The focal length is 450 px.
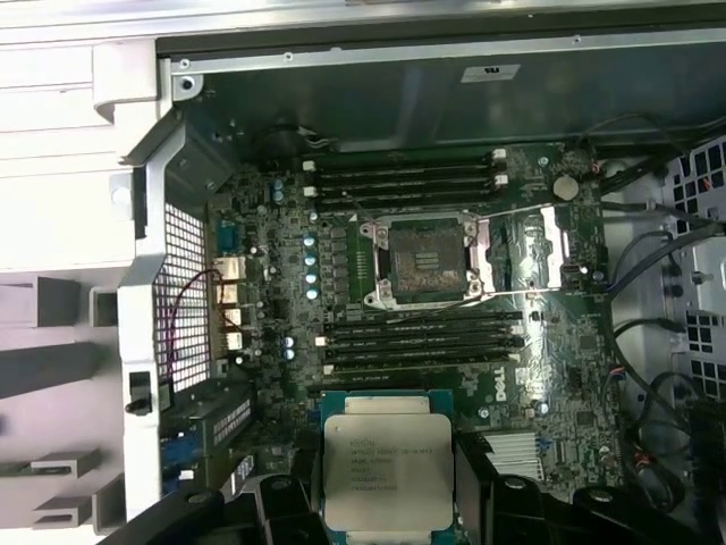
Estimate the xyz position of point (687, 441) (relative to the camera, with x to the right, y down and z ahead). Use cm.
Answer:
(24.5, 12.3, 33.4)

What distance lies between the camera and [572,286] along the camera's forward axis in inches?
13.99

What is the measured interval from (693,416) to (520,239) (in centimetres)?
17.2

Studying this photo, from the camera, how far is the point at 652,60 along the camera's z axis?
248mm

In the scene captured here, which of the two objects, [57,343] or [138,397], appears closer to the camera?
[138,397]

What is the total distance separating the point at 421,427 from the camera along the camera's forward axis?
146mm

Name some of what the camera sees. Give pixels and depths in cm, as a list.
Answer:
- cpu [388,470]: 14.4 cm
- motherboard [584,342]: 35.3 cm

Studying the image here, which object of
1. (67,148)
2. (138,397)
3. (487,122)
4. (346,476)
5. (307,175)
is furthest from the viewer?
(67,148)

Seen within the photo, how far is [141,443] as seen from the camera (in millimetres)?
202

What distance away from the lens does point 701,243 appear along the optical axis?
0.961 ft

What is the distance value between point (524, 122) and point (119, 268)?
343 mm

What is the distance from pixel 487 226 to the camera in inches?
13.71

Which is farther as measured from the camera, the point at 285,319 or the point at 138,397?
the point at 285,319

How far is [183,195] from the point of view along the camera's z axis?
0.281 metres

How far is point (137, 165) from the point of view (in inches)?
8.91

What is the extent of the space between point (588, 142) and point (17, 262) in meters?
0.485

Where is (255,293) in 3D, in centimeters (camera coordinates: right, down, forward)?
(-8.6, 1.2, 35.9)

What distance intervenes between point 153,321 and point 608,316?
1.055ft
